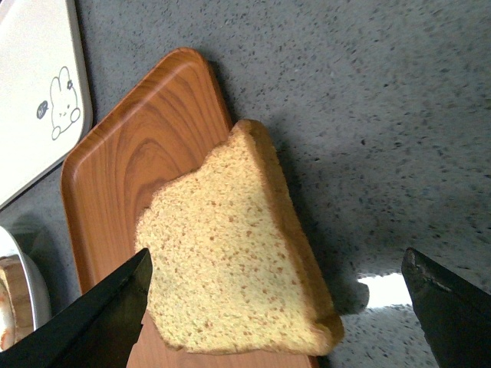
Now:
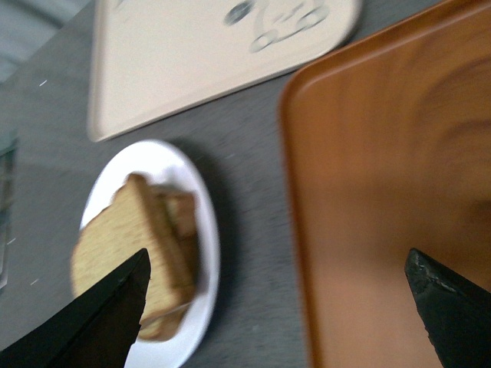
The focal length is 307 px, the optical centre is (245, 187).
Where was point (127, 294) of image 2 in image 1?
on the gripper
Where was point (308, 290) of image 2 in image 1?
hidden
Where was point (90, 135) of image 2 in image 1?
out of view
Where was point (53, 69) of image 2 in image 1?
out of view
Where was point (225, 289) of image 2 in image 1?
hidden
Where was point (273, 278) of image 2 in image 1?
hidden
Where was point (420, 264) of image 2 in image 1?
on the gripper
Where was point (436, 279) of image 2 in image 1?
on the gripper
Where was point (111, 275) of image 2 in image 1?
on the gripper
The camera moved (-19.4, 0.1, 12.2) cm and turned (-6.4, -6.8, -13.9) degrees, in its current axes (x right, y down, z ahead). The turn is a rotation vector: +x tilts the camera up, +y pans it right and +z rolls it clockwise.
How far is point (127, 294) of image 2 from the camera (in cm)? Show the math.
In image 1: it moves with the camera, so can't triangulate
Depth by eye ≈ 8.3 cm
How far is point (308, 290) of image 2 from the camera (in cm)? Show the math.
In image 1: hidden, so can't triangulate
Depth by eye ≈ 20.8 cm
